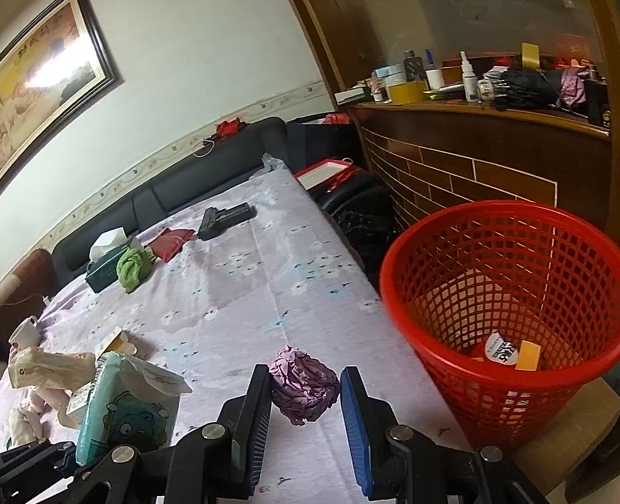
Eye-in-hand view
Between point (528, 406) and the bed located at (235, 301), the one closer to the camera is point (528, 406).
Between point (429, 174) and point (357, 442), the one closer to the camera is point (357, 442).
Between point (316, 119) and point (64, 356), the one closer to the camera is point (64, 356).
